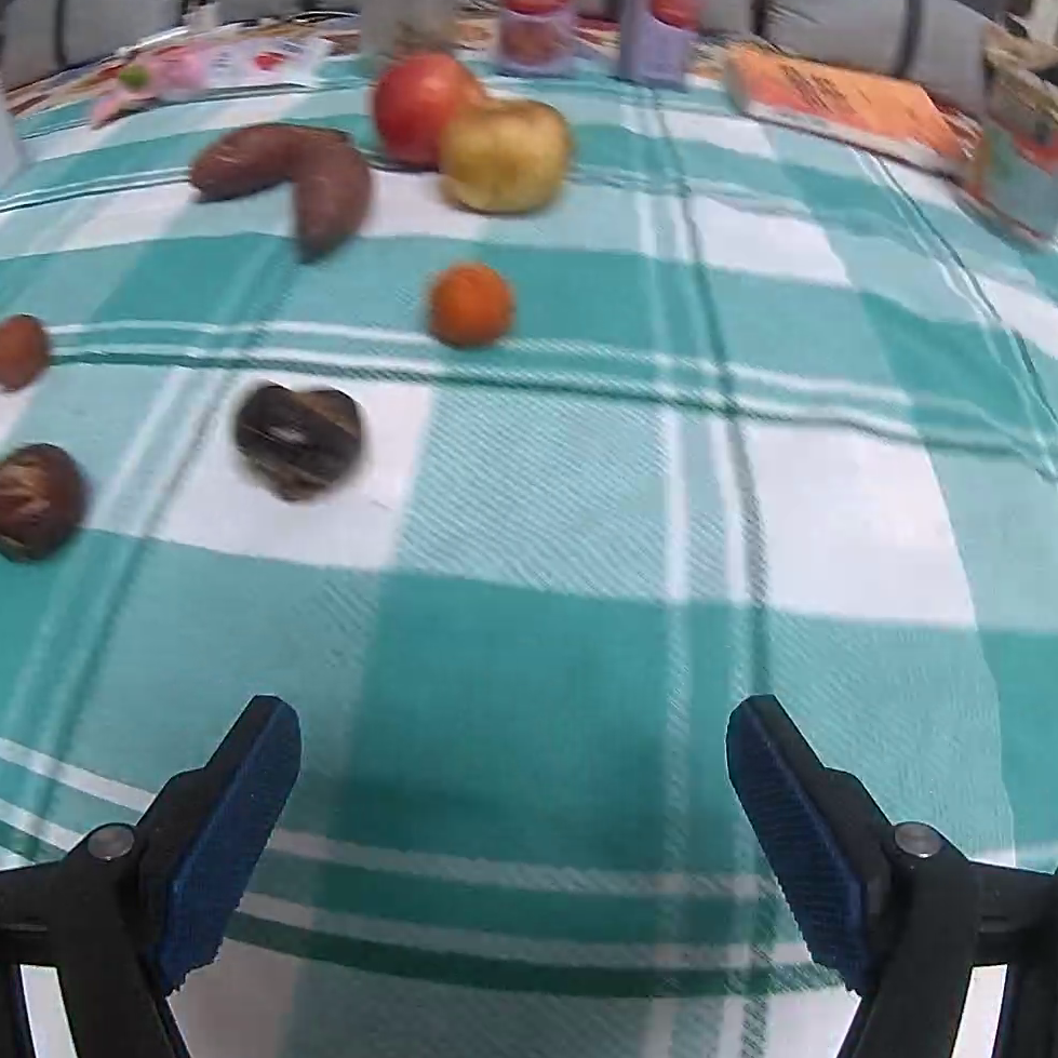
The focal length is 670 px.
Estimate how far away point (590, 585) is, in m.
0.176
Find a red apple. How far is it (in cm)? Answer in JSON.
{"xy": [422, 105], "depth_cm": 28.8}
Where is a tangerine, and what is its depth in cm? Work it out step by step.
Position in the image: (470, 305)
Edges: (426, 305), (516, 305)
Apparent size = 516 - 426 = 90 px
True size: about 3.2 cm
Distance from the camera = focal length * true size / apparent size = 670 * 3.2 / 90 = 23.8 cm
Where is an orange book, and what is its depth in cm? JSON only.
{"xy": [846, 99], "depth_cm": 42.7}
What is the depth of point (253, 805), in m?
0.089
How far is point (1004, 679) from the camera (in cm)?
15.8
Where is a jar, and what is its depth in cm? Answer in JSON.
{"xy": [405, 2], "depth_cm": 40.2}
